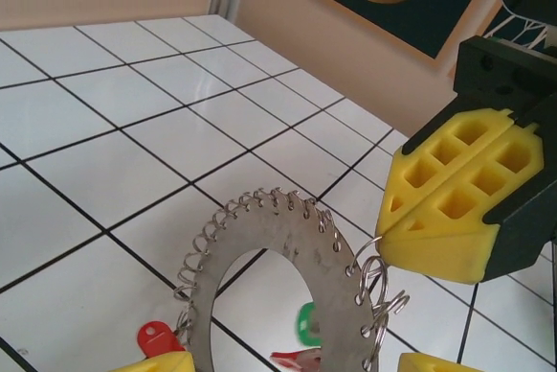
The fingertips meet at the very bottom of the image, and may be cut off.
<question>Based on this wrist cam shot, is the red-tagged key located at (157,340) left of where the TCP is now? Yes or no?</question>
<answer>yes</answer>
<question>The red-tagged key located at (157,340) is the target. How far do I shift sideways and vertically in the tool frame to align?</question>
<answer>left: 9.1 centimeters, down: 10.4 centimeters</answer>
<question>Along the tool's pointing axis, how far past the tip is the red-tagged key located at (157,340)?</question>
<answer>~12.4 centimeters</answer>
